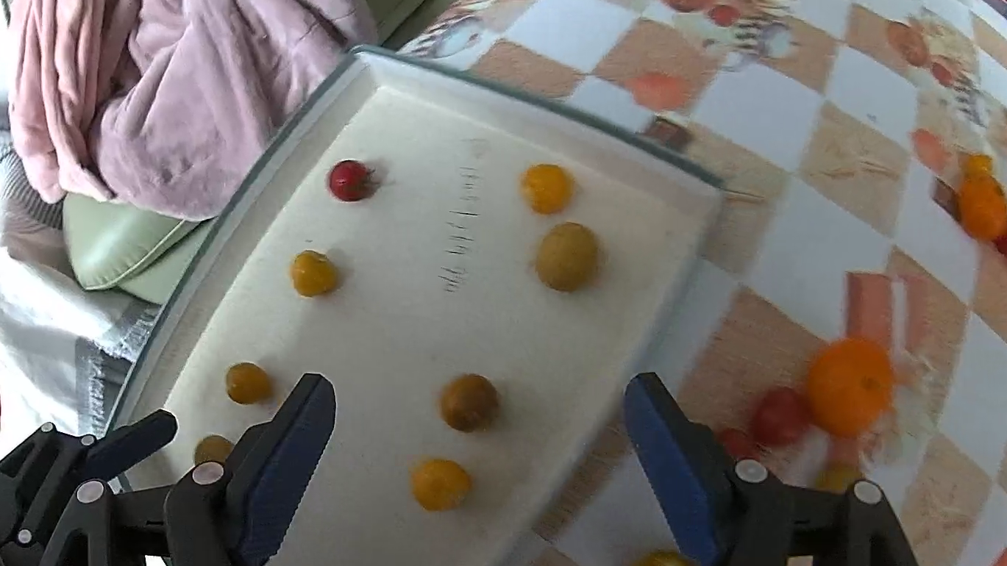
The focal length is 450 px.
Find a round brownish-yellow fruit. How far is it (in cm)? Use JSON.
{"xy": [568, 253], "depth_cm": 16.8}
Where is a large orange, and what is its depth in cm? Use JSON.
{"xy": [850, 375], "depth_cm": 11.6}
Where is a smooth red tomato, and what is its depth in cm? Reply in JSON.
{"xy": [781, 419], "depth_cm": 13.0}
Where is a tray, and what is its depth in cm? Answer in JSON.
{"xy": [442, 295], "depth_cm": 19.8}
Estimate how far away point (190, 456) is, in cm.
20.6
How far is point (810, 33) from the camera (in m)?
0.204
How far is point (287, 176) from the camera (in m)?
0.241
